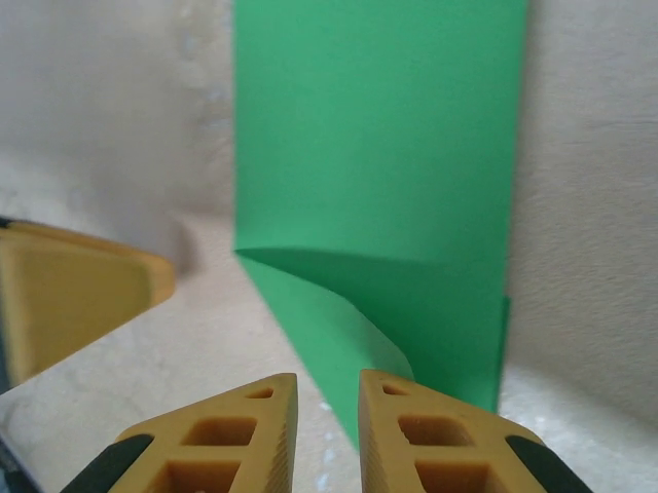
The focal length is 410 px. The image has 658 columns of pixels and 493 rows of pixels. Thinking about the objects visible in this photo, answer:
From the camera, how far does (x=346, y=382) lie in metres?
0.13

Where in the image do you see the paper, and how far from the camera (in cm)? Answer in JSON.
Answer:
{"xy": [380, 135], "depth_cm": 11.7}

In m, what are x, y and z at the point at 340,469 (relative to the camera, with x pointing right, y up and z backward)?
(0.005, -0.079, -0.141)

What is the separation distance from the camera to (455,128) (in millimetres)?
104

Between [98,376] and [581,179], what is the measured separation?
0.884 feet

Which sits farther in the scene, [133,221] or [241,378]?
[133,221]

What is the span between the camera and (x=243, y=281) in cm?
15.9

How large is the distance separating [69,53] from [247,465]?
0.808ft

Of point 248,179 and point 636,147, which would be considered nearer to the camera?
point 636,147

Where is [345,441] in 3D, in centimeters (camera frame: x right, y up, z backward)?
(0.7, -6.8, -13.8)

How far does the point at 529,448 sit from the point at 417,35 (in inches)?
3.86

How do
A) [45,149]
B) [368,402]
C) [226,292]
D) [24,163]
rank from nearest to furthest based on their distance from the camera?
[368,402]
[226,292]
[45,149]
[24,163]

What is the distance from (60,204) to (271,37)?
0.19m

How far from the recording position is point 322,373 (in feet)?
0.46

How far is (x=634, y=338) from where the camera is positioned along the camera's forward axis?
0.288ft

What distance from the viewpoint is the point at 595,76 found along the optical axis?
3.40 inches

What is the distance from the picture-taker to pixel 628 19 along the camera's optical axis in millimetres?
82

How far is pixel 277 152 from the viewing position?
0.14m
